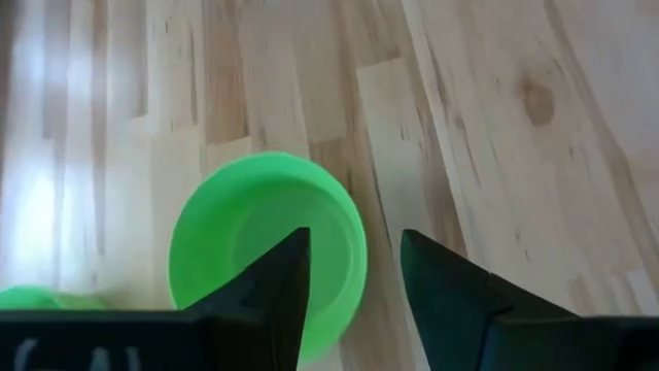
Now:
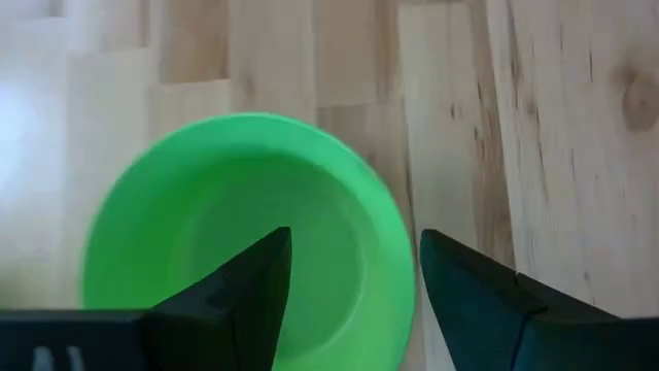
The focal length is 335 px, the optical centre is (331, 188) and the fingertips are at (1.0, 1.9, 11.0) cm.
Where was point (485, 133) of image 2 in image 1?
[427, 144]
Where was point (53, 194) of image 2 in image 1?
[146, 226]
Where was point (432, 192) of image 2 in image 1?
[395, 194]
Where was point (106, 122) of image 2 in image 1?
[175, 176]
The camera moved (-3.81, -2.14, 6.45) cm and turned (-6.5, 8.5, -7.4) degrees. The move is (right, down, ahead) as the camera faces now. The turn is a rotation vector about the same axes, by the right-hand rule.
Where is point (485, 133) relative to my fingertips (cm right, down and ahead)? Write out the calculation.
In image 1: (427, 144)
Lens distortion: small
With the camera's turn undone = (427, 144) rotated by (6.5, -8.5, 7.4) degrees = (384, 116)
Disparity in x = 384 - 485 = -101 px
Pixels from centre = 384 - 331 = 53 px
Depth = (focal length * move right - pixels from centre * move ahead) / disparity = (335 * (-3.81) - 53 * 6.45) / (-101) = (-1276.35 - 341.85) / (-101) = -1618.2 / (-101) = 16.0 cm
Right of the camera = (x - centre x) * depth / focal length = (485 - 331) * 16.0 / 335 = 7.4 cm
Down from the camera = (y - centre y) * depth / focal length = (133 - 188) * 16.0 / 335 = -2.6 cm
Offset = (right, down, depth) - fingertips = (7.4, -2.6, 16.0) - (1.0, 1.9, 11.0) = (6.4, -4.5, 5.0) cm
If I closed now, would that point be between the fingertips? no
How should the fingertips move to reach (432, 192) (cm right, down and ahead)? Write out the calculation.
In image 1: (395, 194)
Lens distortion: small
With the camera's turn undone = (395, 194) rotated by (6.5, -8.5, 7.4) degrees = (346, 161)
Disparity in x = 346 - 432 = -86 px
Pixels from centre = 346 - 331 = 15 px
Depth = (focal length * move right - pixels from centre * move ahead) / disparity = (335 * (-3.81) - 15 * 6.45) / (-86) = (-1276.35 - 96.75) / (-86) = -1373.1 / (-86) = 16.0 cm
Right of the camera = (x - centre x) * depth / focal length = (432 - 331) * 16.0 / 335 = 4.8 cm
Down from the camera = (y - centre y) * depth / focal length = (192 - 188) * 16.0 / 335 = 0.2 cm
Offset = (right, down, depth) - fingertips = (4.8, 0.2, 16.0) - (1.0, 1.9, 11.0) = (3.8, -1.7, 5.0) cm
If I closed now, would that point be between the fingertips? no
